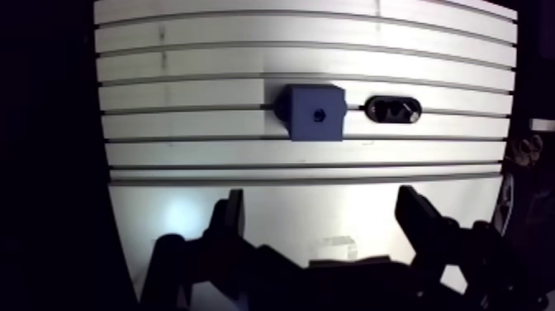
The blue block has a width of 0.079m.
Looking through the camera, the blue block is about 0.429m away.
